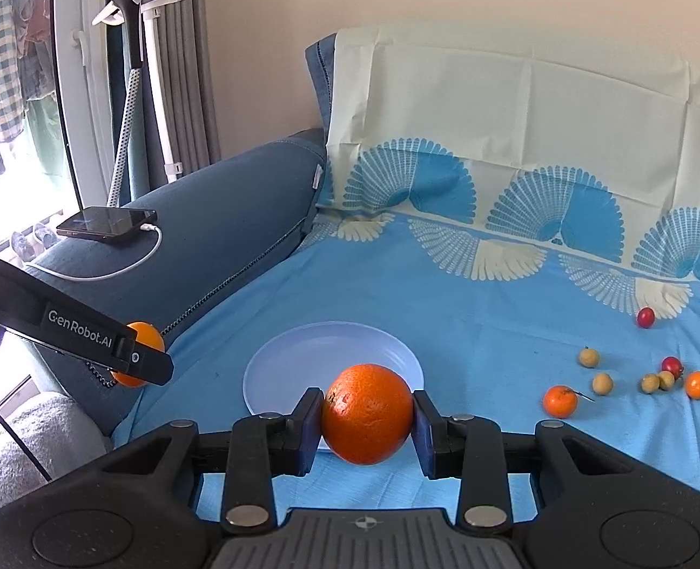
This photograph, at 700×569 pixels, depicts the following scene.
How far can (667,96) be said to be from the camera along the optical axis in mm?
502

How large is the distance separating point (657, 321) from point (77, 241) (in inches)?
32.94

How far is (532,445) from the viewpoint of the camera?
8.5cm

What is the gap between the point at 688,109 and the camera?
0.490 m

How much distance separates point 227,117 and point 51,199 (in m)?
1.545

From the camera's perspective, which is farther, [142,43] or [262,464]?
[142,43]

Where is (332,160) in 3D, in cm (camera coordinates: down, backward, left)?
(-24.6, -77.7, 3.5)

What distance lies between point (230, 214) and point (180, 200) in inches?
3.20

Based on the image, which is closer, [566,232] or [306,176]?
[566,232]

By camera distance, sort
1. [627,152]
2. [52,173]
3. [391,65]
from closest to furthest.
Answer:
[627,152], [391,65], [52,173]

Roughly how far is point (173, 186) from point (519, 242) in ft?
1.981

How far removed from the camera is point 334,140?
30.31 inches

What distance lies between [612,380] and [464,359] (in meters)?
0.188

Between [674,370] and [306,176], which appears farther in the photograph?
[306,176]

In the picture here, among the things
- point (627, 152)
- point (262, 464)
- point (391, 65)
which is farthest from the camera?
point (391, 65)

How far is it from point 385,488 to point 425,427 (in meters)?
0.267

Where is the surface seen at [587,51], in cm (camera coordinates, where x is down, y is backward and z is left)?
(-42.7, -54.5, -41.8)

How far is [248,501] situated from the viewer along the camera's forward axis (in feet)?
0.201

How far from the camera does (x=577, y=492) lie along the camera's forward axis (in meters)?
0.056

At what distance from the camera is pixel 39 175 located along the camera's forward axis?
5.611 ft

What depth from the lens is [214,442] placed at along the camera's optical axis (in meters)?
0.090

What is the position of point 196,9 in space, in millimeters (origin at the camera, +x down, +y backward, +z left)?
(-785, -899, 443)

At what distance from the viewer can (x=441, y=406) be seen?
41.4cm
